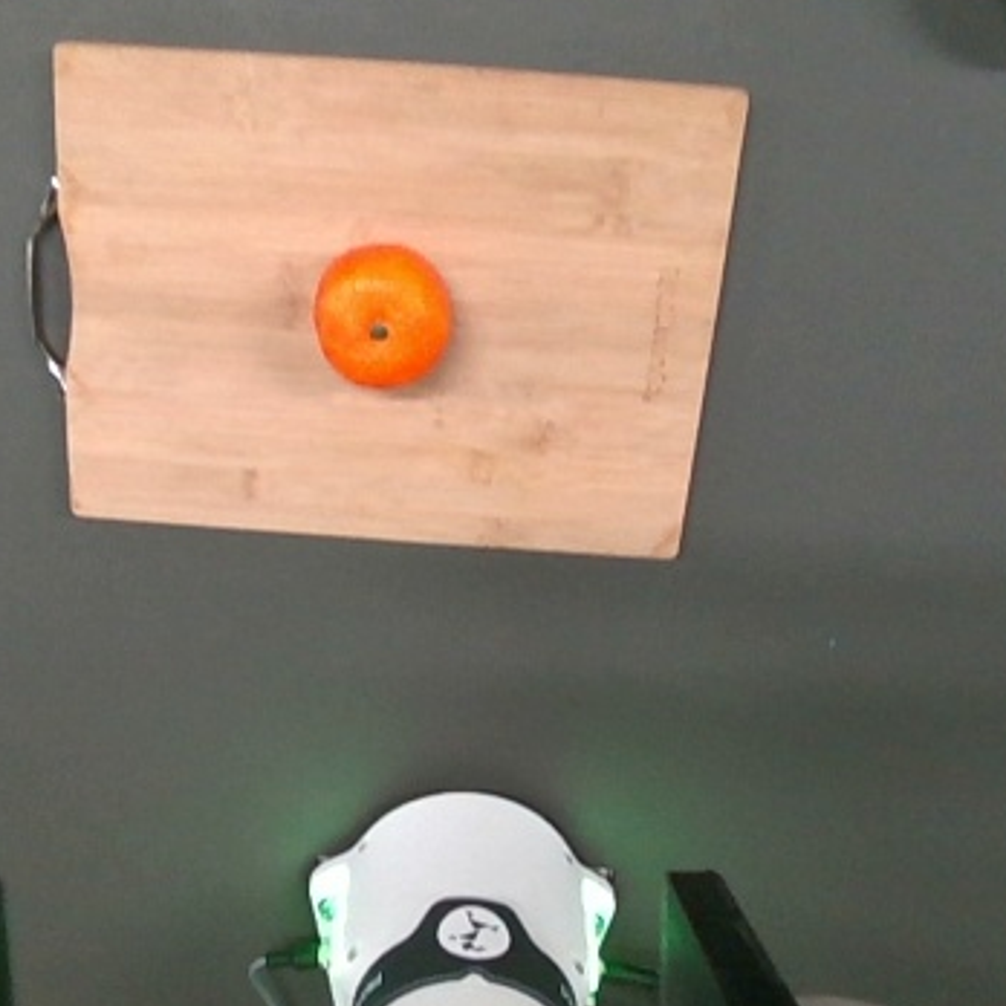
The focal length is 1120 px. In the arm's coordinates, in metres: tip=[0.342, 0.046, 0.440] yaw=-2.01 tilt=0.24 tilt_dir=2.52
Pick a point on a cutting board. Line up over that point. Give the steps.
Cutting board: at (203, 394)
Going straight down, the gripper lands at: (426, 379)
Gap right in the image ≈ -0.116 m
Gap up in the image ≈ -0.006 m
Image right, in the arm's axes = (cos(yaw), sin(yaw)) = (cos(-2.01), sin(-2.01)) = (-0.425, -0.905)
Image up, in the arm's axes = (-sin(yaw), cos(yaw)) = (0.905, -0.425)
Move = gap right × image right + gap up × image up = -0.116 × (-0.425, -0.905) + (-0.006) × (0.905, -0.425) = (0.044, 0.108) m
Target = tip + move = (0.342, 0.046) + (0.044, 0.108) = (0.386, 0.154) m
Distance to move = √(0.044² + 0.108²) = 0.117 m
Already lined up (within 0.02 m)? 0.117 ≥ 0.02, so no
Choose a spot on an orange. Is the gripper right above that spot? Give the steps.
Orange: at (385, 319)
Going straight down, the gripper lands at: (426, 379)
Gap right in the image ≈ -0.016 m
Gap up in the image ≈ 0.039 m
Image right, in the arm's axes = (cos(yaw), sin(yaw)) = (cos(-2.01), sin(-2.01)) = (-0.425, -0.905)
Image up, in the arm's axes = (-sin(yaw), cos(yaw)) = (0.905, -0.425)
Move = gap right × image right + gap up × image up = -0.016 × (-0.425, -0.905) + 0.039 × (0.905, -0.425) = (0.042, -0.002) m
Target = tip + move = (0.342, 0.046) + (0.042, -0.002) = (0.384, 0.044) m
Distance to move = √(0.042² + (-0.002)²) = 0.042 m
Lined up (within 0.02 m)? 0.042 ≥ 0.02, so no
